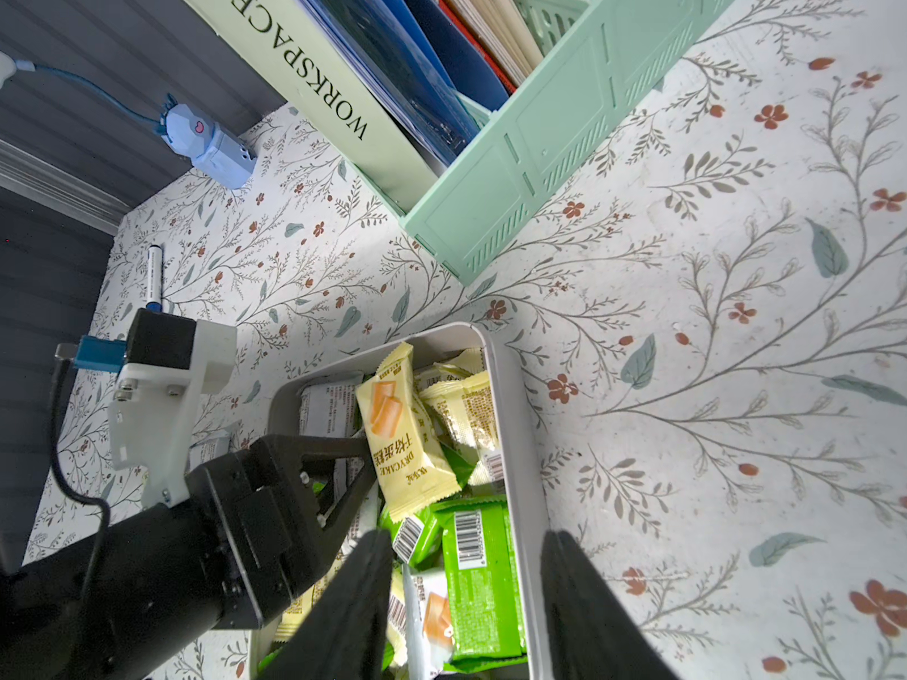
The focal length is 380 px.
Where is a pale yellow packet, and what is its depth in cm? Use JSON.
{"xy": [416, 477], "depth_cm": 21.2}
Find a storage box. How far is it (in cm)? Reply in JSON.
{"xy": [439, 343], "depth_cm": 25.8}
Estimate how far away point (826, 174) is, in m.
0.22
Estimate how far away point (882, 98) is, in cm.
22.0
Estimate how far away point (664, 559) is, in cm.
20.3
